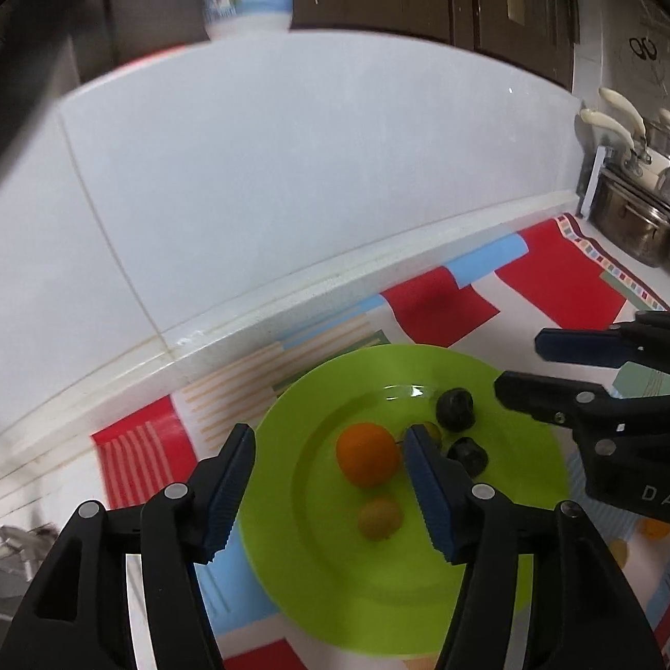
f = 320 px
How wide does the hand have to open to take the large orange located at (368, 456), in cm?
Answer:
Around 3.5 centimeters across.
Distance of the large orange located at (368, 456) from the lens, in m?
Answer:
It's roughly 0.172 meters from the lens.
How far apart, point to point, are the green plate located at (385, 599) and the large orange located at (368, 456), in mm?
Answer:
My estimate is 89 millimeters.
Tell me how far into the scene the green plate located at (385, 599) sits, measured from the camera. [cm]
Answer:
Roughly 13.7 centimeters from the viewpoint.
